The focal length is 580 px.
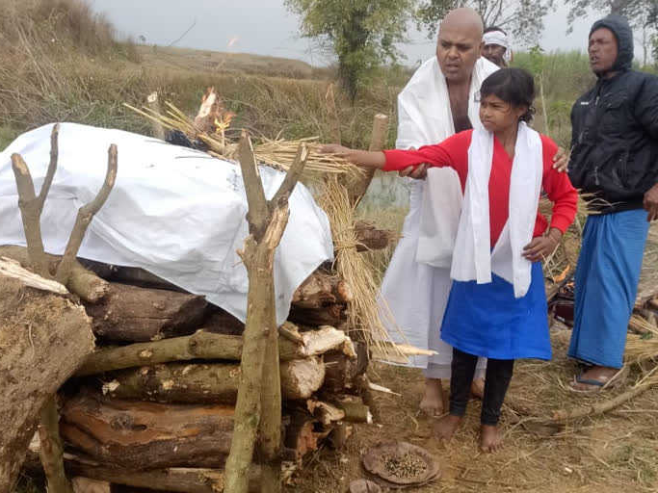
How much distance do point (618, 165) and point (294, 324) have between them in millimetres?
2213

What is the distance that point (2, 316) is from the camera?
1700 millimetres

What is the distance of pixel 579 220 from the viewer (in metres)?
5.97

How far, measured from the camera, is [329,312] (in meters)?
2.38

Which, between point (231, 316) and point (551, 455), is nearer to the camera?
point (231, 316)

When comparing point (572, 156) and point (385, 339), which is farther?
point (572, 156)

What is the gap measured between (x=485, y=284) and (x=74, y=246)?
178cm

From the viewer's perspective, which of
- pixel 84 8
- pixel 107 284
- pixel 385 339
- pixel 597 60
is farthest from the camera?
pixel 84 8

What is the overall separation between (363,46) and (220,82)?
275 inches

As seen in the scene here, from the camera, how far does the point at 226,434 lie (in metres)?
2.09

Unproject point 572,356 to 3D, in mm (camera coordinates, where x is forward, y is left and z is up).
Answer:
(3712, -1561, -707)

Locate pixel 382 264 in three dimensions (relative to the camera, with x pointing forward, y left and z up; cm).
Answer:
(556, -51, -17)

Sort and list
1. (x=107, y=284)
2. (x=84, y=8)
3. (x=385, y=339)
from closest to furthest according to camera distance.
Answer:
1. (x=107, y=284)
2. (x=385, y=339)
3. (x=84, y=8)

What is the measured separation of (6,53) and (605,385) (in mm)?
9529

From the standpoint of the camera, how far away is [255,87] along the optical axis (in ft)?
32.8

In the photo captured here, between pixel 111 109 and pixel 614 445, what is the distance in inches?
247

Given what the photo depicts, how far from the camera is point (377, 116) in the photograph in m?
2.68

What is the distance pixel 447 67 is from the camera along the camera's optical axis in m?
2.94

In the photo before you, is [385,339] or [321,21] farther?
[321,21]

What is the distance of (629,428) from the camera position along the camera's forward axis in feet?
10.5

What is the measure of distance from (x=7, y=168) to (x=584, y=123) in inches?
123

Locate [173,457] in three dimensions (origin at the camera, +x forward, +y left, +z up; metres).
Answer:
(2.10, 0.55, -0.76)

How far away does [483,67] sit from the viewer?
305 centimetres
